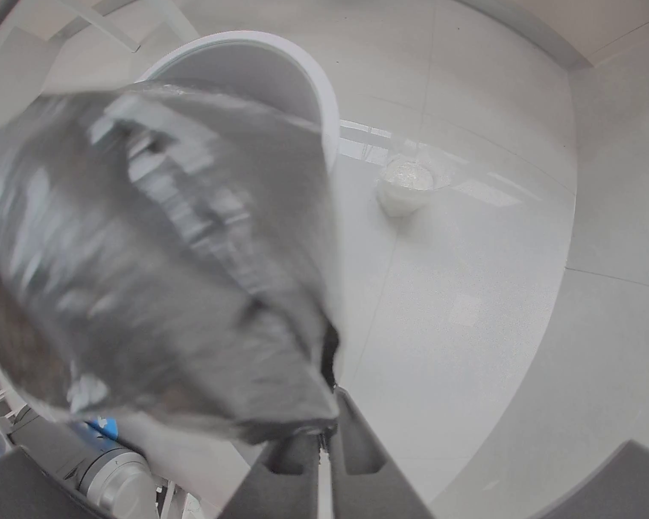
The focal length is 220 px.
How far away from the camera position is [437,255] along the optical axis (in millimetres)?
394

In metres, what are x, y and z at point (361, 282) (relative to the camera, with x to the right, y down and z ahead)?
(0.068, 0.042, 0.398)

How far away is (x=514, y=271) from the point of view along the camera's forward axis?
1.292 feet

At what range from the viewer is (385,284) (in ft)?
1.308

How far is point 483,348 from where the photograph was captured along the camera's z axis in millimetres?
410

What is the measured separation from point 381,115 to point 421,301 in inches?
14.28

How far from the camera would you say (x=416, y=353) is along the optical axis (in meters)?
0.410

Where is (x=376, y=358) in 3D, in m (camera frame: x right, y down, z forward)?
(0.106, 0.196, 0.410)

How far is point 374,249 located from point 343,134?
219 mm

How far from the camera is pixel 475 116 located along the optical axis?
1.199 ft

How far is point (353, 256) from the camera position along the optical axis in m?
0.396

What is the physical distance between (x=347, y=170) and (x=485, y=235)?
302 mm

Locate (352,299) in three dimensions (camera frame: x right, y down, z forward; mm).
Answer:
(52, 74, 400)

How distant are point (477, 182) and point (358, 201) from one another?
249mm

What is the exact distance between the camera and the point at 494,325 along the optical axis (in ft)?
1.328

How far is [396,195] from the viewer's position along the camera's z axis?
314 millimetres

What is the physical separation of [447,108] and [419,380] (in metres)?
0.568

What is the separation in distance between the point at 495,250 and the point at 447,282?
13.1cm
